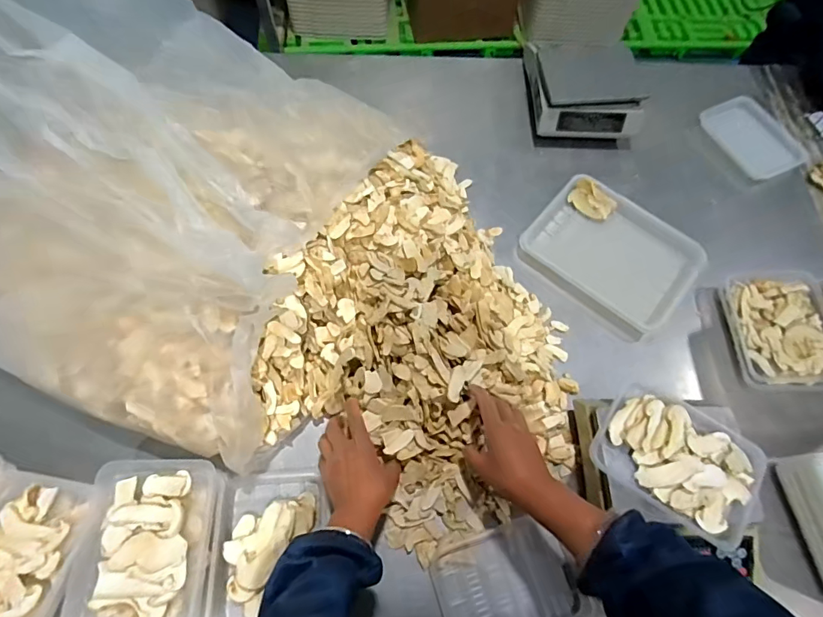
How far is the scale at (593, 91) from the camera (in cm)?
89.7
